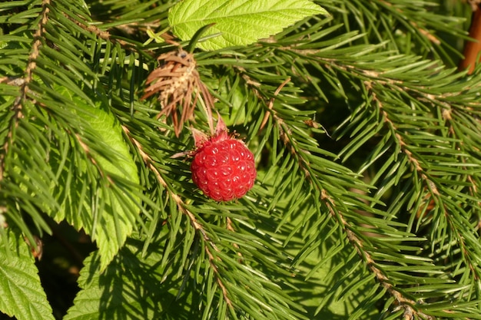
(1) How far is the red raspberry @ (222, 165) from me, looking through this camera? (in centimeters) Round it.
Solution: 21 cm
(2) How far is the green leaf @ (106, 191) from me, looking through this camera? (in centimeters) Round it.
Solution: 19 cm
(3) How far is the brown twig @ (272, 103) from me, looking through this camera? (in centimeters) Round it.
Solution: 24 cm
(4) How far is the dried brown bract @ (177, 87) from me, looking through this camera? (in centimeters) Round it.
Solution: 19 cm
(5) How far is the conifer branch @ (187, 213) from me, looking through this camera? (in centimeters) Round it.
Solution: 21 cm
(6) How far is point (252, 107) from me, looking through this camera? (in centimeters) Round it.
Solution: 24 cm
